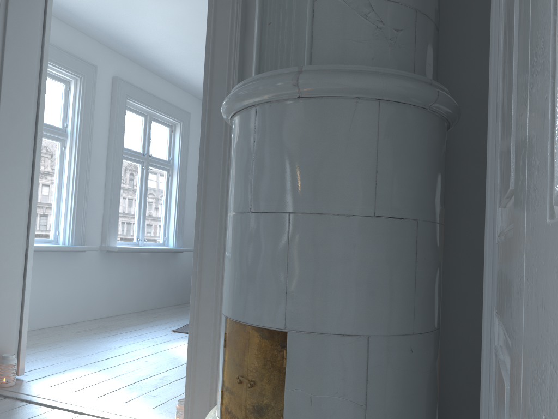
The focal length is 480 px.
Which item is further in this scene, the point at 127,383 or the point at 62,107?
the point at 62,107

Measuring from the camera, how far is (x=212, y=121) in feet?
6.86

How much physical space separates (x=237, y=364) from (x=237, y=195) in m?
0.50

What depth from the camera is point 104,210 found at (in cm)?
502

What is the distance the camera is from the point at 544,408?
27 centimetres

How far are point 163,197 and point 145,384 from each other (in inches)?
141

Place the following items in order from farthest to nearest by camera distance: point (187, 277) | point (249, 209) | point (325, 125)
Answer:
point (187, 277) → point (249, 209) → point (325, 125)

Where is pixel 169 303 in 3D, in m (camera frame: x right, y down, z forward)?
(-1.40, 1.08, 6.17)

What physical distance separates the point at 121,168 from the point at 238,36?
11.4ft

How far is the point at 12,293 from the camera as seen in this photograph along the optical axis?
2748mm

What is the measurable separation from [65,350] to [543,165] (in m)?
3.83

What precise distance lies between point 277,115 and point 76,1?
356 centimetres

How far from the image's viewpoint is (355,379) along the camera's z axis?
49.4 inches

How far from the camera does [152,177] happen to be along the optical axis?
591 centimetres

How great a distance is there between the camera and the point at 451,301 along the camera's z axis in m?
1.74

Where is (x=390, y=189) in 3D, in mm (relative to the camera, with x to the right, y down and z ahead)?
(299, -79, 1297)

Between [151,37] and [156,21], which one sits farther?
[151,37]

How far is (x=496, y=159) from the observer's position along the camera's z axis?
96 centimetres

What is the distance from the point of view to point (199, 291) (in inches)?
81.0

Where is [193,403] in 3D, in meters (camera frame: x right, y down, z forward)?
(-0.36, 0.78, 2.03)

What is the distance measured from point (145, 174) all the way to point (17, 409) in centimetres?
368

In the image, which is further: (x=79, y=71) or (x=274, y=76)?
(x=79, y=71)

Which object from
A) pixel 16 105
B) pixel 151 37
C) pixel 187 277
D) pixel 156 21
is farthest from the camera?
pixel 187 277
